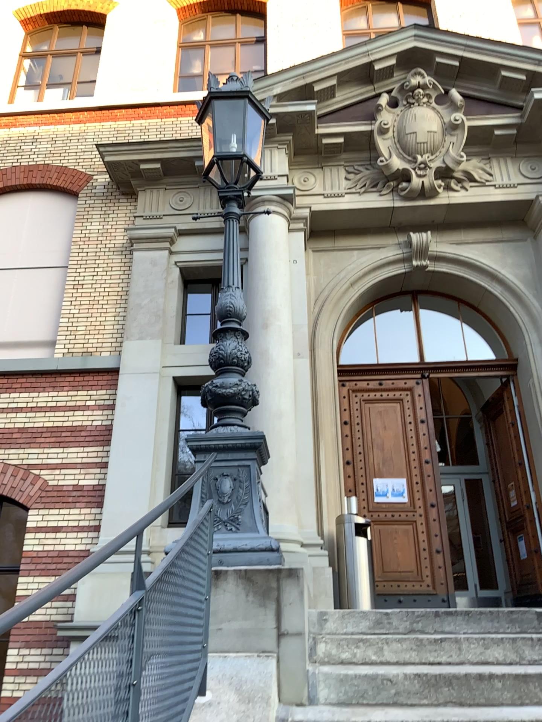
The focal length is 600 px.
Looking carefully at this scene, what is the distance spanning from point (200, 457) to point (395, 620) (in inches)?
56.6

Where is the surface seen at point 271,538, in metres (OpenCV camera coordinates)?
(0.01, 0.99, 3.20)

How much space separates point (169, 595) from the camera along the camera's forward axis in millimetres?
2158

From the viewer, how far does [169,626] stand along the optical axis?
211 centimetres

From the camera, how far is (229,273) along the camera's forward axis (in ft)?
13.9

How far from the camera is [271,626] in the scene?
2854 millimetres

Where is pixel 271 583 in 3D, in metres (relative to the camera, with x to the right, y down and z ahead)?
(0.01, 1.15, 2.99)

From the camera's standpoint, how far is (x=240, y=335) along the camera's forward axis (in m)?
3.97

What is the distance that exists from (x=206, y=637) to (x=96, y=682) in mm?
1026

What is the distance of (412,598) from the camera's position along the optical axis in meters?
3.55

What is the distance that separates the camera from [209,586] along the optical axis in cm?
298

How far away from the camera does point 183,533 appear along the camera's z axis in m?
2.38

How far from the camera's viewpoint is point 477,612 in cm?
333

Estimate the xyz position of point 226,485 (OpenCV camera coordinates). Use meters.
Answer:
(-0.25, 0.75, 3.41)
